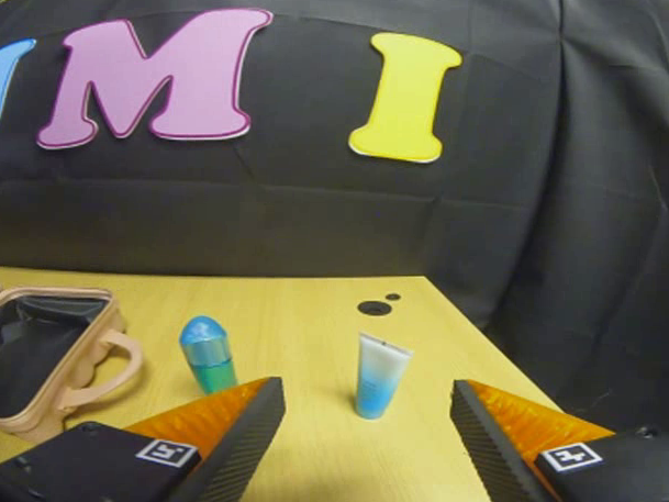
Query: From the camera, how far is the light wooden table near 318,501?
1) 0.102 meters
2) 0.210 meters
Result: 2
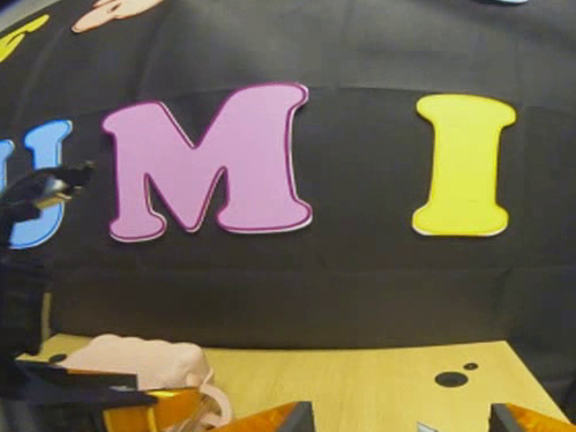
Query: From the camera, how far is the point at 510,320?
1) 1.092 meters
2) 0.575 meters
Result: 2
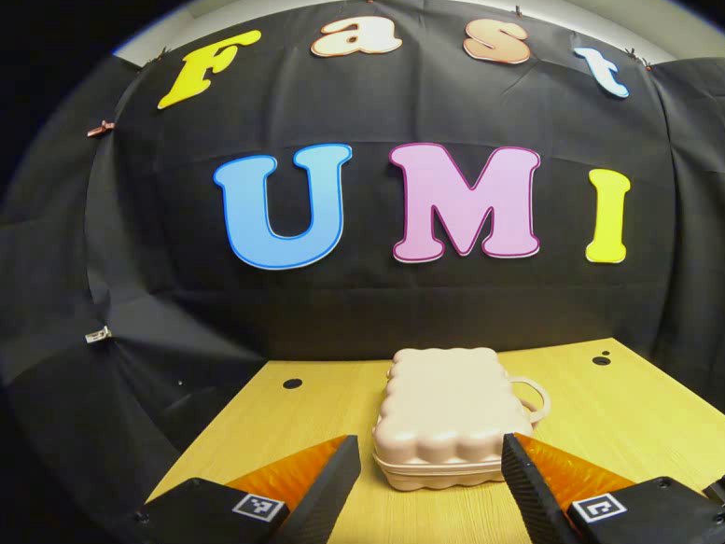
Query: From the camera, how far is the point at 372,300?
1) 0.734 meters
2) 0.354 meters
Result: 1
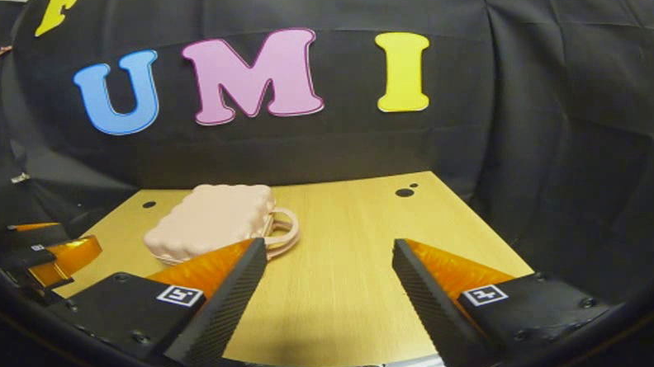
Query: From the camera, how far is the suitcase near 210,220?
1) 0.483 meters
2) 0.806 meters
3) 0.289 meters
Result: 1
